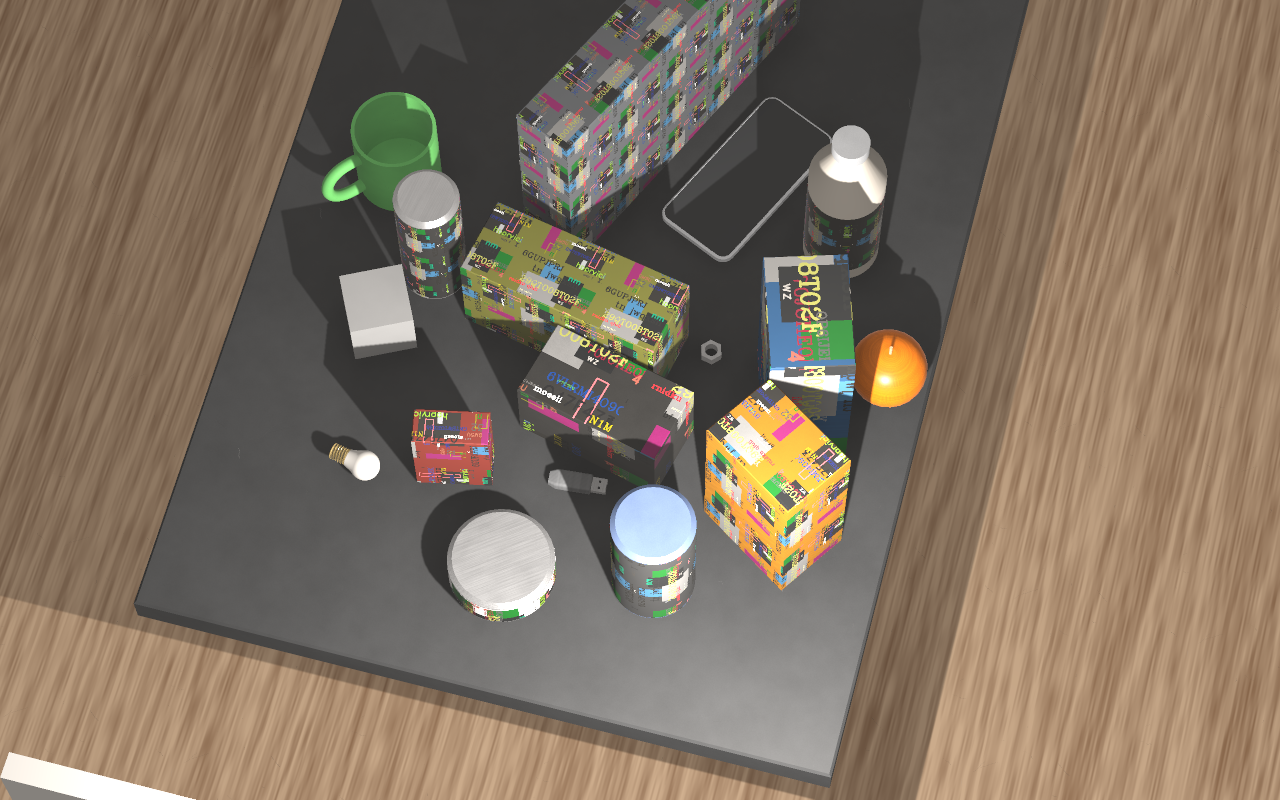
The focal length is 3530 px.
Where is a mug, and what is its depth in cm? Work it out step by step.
Position in the image: (386, 148)
Edges: (370, 200), (418, 99)
Size in the image = √((418 - 370)² + (200 - 99)²) = 112 px
True size ≈ 9.3 cm
Distance from the camera = focal length · true size / size in the image = 3530 · 9.3 / 112 = 293.1 cm
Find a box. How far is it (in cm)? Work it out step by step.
Position in the image: (571, 291)
Edges: (468, 254), (681, 347)
Size in the image = √((681 - 468)² + (347 - 254)²) = 232 px
True size ≈ 18.8 cm
Distance from the camera = focal length · true size / size in the image = 3530 · 18.8 / 232 = 286.1 cm
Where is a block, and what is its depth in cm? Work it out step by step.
Position in the image: (378, 311)
Edges: (370, 270), (386, 352)
Size in the image = √((386 - 370)² + (352 - 270)²) = 84 px
True size ≈ 6.8 cm
Distance from the camera = focal length · true size / size in the image = 3530 · 6.8 / 84 = 285.8 cm
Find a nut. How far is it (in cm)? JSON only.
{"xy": [711, 346], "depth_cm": 287.3}
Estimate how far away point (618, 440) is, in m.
2.765
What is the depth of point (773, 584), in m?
2.792
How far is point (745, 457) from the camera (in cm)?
266.1
